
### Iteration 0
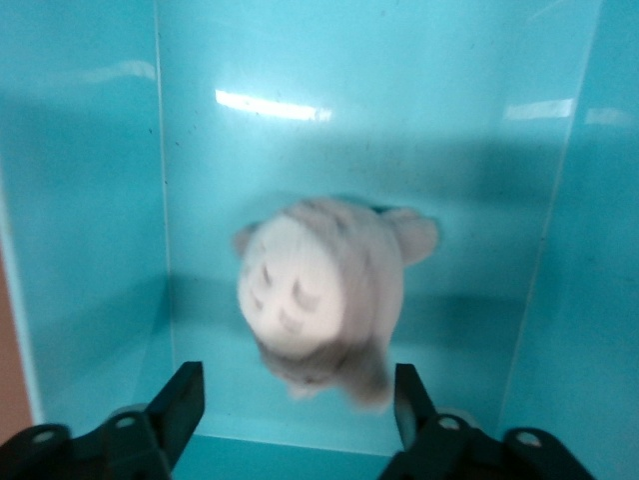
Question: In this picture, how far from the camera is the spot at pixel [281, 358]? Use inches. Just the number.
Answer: 6.6

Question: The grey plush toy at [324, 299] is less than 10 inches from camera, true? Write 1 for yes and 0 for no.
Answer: 1

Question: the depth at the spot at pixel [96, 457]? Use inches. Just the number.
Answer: 4.0


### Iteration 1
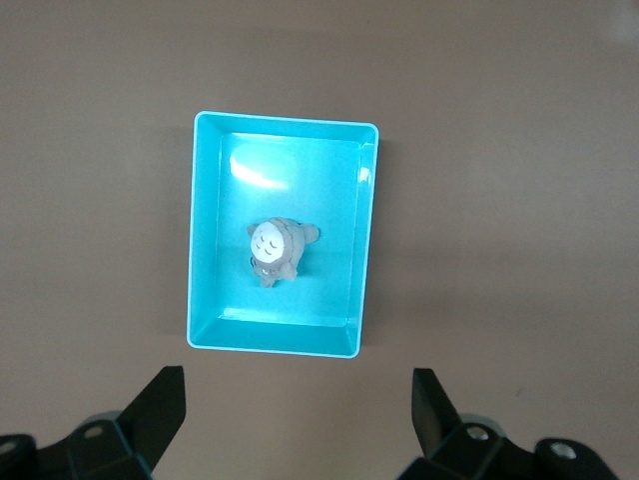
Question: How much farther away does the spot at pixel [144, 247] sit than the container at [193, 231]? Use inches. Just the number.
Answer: 3.9


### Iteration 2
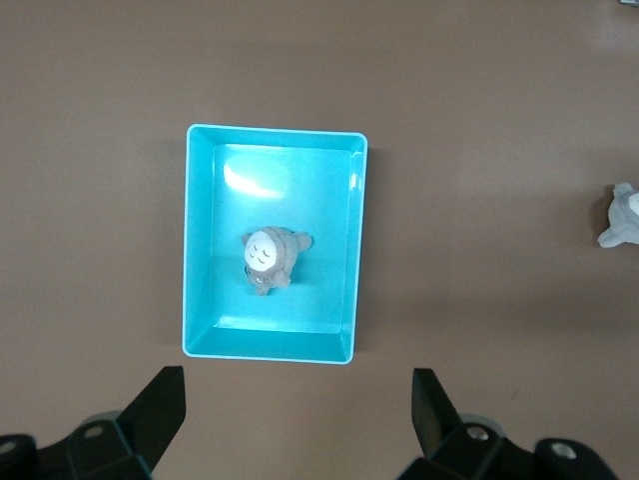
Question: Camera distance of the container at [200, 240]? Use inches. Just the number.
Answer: 22.9

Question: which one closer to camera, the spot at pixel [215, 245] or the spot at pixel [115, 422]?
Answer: spot at pixel [115, 422]

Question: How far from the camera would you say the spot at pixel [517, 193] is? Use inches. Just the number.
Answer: 24.8


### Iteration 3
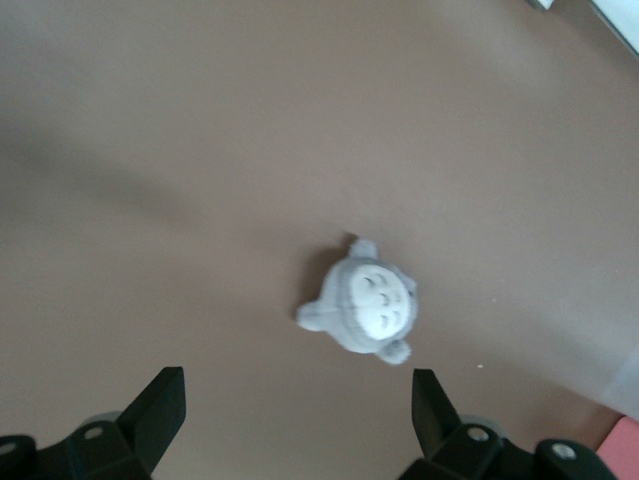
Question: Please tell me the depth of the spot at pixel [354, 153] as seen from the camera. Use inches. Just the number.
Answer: 13.9

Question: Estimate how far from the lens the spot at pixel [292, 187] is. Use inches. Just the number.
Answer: 13.7

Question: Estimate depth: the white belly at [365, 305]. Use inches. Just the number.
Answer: 12.5


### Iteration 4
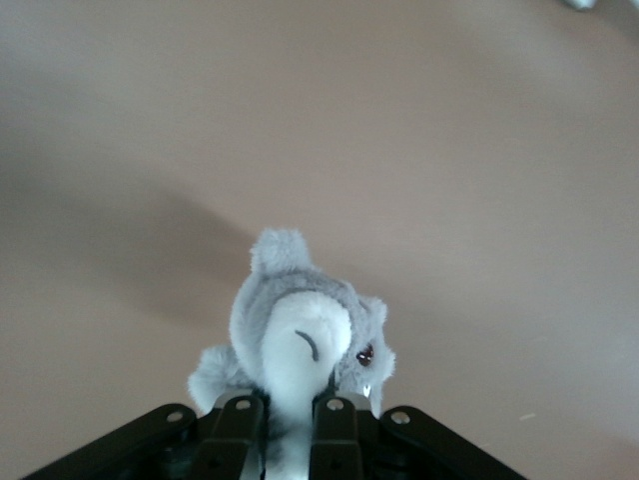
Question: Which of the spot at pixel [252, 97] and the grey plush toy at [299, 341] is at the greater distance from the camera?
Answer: spot at pixel [252, 97]

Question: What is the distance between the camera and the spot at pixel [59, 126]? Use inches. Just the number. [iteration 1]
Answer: 23.6


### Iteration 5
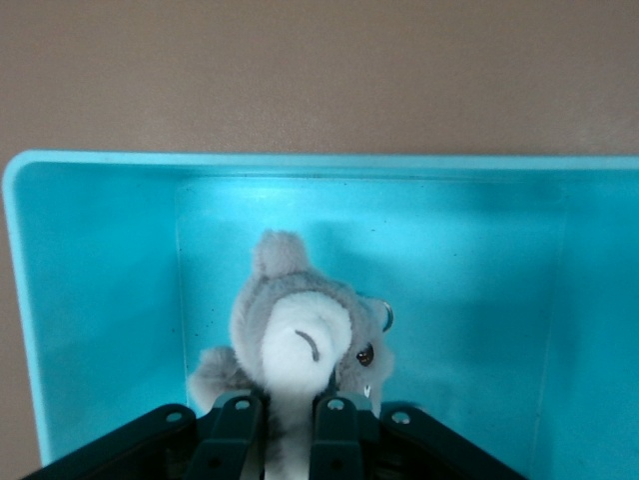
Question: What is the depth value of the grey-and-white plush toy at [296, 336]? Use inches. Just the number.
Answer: 5.0

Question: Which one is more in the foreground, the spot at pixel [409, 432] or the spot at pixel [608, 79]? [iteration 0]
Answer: spot at pixel [409, 432]

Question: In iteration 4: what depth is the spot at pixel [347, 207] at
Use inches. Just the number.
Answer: 12.4

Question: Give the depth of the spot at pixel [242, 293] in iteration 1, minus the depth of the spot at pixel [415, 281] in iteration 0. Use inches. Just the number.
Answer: 15.8

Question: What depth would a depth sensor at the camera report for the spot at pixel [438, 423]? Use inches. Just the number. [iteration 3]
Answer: 4.5

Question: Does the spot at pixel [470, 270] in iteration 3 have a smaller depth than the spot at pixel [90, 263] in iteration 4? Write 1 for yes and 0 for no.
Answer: 0

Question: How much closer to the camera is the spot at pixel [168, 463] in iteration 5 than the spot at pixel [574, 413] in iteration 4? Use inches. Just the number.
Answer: 11.8

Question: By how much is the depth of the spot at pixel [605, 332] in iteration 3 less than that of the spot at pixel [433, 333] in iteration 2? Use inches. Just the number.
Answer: 6.0

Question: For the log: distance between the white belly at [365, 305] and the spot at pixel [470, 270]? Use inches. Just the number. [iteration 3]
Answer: 6.4

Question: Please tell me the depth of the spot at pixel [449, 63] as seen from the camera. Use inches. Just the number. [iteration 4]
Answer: 12.3

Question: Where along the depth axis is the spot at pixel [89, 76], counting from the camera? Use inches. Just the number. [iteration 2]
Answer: 23.6

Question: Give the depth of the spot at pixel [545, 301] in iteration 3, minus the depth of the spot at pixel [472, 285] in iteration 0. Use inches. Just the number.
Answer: 9.0

